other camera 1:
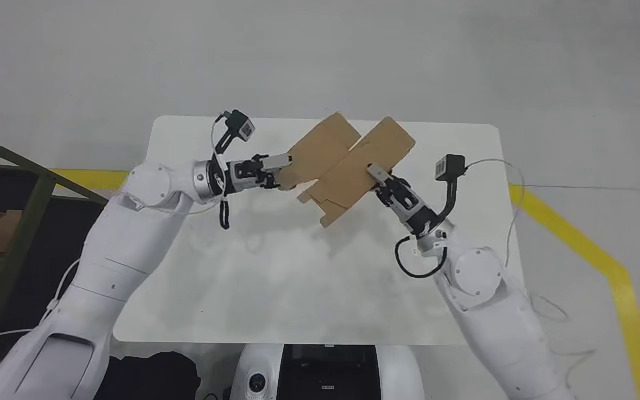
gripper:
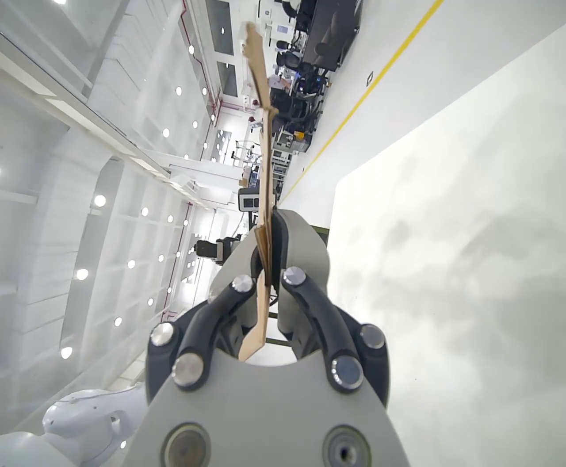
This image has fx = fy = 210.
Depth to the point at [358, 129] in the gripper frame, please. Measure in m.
1.97m
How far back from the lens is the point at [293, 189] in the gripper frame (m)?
4.29m
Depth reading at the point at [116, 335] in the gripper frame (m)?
4.95m
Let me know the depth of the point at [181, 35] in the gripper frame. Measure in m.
5.02m
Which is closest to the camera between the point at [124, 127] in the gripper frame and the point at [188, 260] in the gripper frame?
The point at [124, 127] in the gripper frame
